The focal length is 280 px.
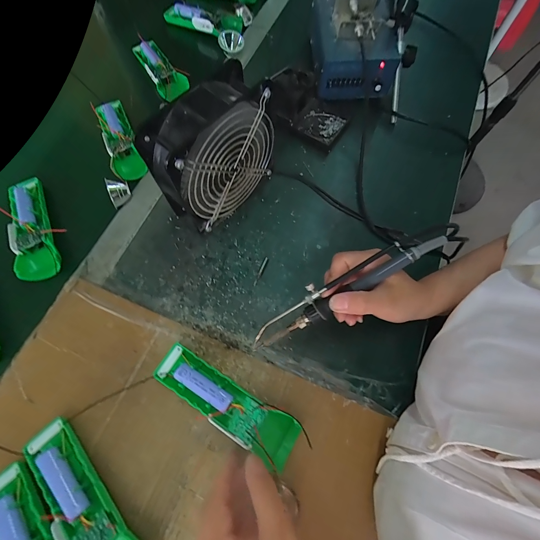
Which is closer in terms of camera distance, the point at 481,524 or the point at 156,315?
the point at 481,524

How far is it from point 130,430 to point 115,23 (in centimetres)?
71.9

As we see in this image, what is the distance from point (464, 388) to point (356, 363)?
125mm

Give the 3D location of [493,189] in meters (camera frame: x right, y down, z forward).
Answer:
(0.837, -0.303, 1.056)

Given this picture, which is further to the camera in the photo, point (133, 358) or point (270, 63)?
point (270, 63)

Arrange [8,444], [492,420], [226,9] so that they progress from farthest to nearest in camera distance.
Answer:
1. [226,9]
2. [8,444]
3. [492,420]

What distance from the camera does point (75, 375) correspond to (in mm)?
310

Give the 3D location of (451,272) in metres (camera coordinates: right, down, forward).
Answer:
(0.196, 0.003, 0.305)

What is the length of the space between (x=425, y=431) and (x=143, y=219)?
0.39 metres

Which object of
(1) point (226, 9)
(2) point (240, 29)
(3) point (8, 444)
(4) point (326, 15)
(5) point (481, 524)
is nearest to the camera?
(5) point (481, 524)

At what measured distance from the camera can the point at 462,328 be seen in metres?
0.25

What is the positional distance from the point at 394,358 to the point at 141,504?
301 millimetres

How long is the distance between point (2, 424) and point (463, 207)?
1338 mm

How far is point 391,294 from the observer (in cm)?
26.8

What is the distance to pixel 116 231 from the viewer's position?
0.38m

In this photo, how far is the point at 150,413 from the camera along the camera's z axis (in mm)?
302

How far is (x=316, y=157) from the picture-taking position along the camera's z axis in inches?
16.53

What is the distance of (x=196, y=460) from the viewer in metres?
0.29

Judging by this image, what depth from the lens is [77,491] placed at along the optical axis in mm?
253

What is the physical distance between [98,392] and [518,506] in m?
0.35

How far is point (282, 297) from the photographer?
1.169 feet

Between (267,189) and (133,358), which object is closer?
(133,358)

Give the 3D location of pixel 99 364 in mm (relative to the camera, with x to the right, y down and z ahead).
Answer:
(-190, 106, 316)
